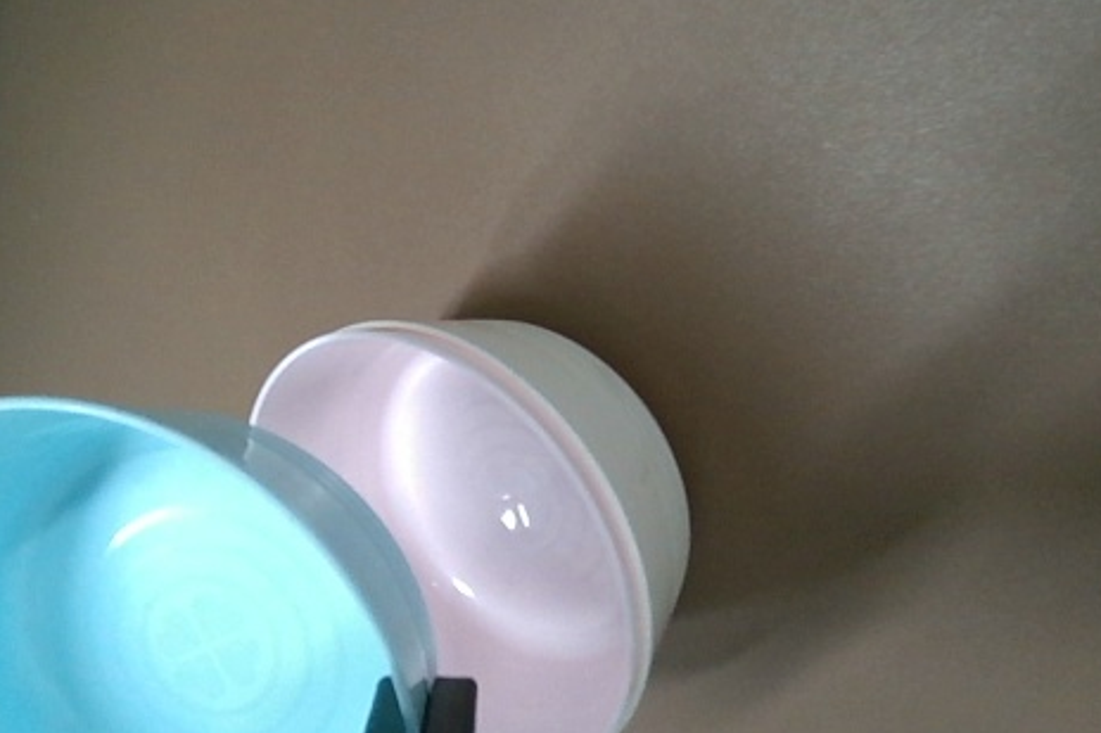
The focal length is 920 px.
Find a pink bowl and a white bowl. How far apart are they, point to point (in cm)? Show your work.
Pink bowl: pixel (535, 539), depth ~ 25.4 cm
White bowl: pixel (641, 480), depth ~ 19.9 cm
Gap in the image plane ~ 3.0 cm
Depth gap = 25.4 - 19.9 = 5.5 cm
Distance = sqrt(gap in the image plane**2 + depth gap**2) = sqrt(3.0**2 + 5.5**2) = 6.3 cm
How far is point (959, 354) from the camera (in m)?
0.184
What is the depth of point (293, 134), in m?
0.277
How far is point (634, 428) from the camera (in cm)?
21.0
